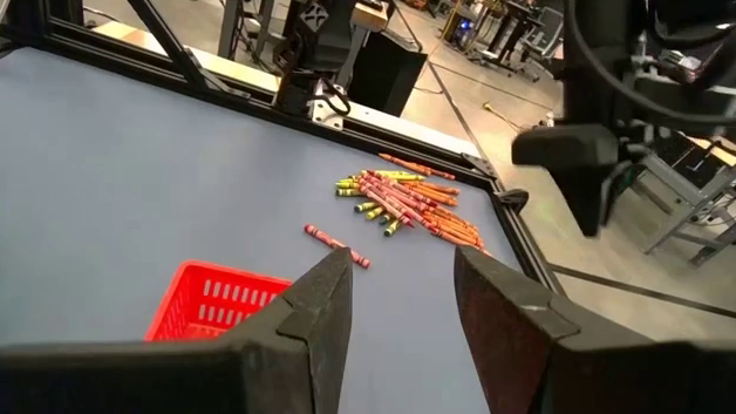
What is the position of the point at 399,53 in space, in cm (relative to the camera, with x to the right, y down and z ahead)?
(21.1, -103.9, 255.0)

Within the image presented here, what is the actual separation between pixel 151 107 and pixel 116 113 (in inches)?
1.86

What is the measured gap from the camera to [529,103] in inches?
197.95

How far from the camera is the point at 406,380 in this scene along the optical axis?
33.0 centimetres

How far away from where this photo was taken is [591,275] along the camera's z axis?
90.47 inches

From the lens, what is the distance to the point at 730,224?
286.6 centimetres

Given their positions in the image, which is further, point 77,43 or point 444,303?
point 77,43

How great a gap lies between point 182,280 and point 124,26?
2.065 ft

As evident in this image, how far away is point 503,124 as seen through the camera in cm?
394.6

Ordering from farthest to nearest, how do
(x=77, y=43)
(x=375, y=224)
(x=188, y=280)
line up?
(x=77, y=43) > (x=375, y=224) > (x=188, y=280)

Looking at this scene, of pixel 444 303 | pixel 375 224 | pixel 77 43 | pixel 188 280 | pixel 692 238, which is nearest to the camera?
pixel 188 280

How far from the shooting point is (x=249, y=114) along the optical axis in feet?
1.912

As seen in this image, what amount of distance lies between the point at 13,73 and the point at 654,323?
2777 mm

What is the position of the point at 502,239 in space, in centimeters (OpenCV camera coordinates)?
(20.2, 4.9, 57.1)

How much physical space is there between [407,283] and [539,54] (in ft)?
19.853

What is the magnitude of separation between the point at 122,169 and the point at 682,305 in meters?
3.109

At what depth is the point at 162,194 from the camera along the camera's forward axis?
39.4 centimetres

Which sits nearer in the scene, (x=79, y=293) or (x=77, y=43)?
(x=79, y=293)

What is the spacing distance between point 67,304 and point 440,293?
34.1 cm

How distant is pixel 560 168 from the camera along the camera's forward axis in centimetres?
26.9

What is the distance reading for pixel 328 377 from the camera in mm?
77

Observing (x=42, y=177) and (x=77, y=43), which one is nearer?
(x=42, y=177)

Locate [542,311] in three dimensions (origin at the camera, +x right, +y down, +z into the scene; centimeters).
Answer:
(3.0, 1.8, 6.6)
